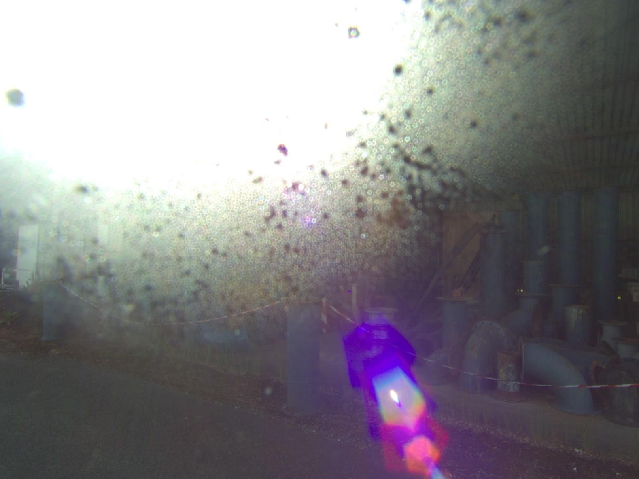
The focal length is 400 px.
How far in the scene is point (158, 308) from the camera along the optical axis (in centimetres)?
794

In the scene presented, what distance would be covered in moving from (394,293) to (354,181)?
688cm

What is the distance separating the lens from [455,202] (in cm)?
1801

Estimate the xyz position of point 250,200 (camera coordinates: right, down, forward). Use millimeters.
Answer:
(-3668, -2029, 21357)

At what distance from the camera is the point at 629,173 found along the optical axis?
43.2 feet

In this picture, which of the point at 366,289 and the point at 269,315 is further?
the point at 366,289

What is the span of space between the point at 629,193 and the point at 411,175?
790 cm

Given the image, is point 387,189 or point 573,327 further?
point 387,189

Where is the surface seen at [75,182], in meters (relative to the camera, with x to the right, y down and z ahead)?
(-5.46, -1.23, 9.04)

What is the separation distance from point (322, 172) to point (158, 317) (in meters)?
9.65

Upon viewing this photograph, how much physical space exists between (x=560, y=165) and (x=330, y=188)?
29.1 ft

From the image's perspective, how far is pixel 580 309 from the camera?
5.37 m

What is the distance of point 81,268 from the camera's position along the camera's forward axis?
8987mm

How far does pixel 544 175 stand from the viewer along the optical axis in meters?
14.0

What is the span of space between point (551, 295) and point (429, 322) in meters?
3.34

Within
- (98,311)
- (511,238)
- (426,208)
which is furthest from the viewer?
(426,208)

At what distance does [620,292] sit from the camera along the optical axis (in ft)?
19.3

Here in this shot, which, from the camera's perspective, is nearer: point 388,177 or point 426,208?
point 388,177

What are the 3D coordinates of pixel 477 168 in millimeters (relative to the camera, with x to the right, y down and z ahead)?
(5522, -2359, 13792)

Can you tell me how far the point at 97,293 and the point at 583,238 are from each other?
9.45 m

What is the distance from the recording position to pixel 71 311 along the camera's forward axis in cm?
873

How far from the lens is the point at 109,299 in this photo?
729 centimetres

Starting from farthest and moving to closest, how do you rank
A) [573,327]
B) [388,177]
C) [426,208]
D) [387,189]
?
[426,208] → [387,189] → [388,177] → [573,327]
